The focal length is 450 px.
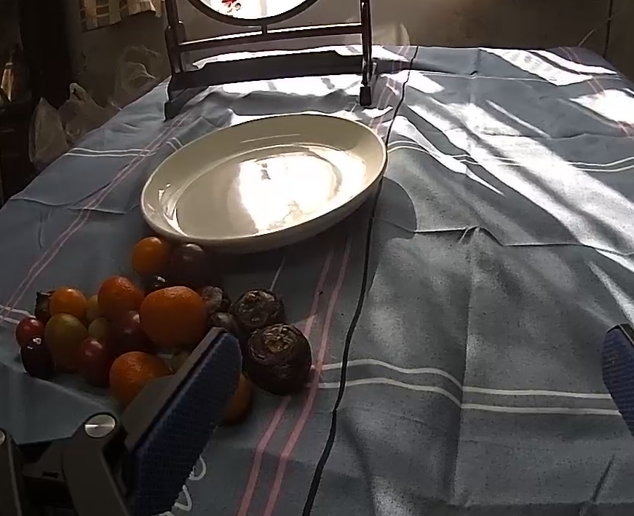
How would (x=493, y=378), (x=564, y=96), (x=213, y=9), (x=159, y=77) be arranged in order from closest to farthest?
(x=493, y=378) < (x=564, y=96) < (x=213, y=9) < (x=159, y=77)

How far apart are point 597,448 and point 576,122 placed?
0.462 metres

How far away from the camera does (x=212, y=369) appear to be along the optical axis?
107 mm

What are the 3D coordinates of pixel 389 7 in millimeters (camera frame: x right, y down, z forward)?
(193, -764, 1213)

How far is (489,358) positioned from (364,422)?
0.309 ft

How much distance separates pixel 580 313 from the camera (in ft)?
0.880

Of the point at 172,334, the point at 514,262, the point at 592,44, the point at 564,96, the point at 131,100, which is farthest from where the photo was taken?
the point at 131,100

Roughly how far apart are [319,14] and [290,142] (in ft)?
3.204

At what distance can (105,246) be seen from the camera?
435 mm

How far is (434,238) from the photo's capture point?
1.202 ft

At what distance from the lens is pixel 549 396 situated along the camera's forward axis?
0.760ft

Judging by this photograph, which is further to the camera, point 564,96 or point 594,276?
point 564,96

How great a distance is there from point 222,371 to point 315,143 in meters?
0.440

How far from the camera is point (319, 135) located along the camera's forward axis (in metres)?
0.523

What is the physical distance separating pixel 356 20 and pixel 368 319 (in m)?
1.245

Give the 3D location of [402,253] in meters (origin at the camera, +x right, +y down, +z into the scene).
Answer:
(0.067, -0.004, 0.348)

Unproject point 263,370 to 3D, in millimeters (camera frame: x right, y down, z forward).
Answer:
(-35, 69, 270)

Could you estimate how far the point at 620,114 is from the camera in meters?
0.489

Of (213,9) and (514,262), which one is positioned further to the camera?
(213,9)

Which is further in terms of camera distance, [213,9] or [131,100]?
[131,100]

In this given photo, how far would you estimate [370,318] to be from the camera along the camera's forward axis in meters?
0.312

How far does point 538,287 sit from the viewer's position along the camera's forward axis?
29.7cm

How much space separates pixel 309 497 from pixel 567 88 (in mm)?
688
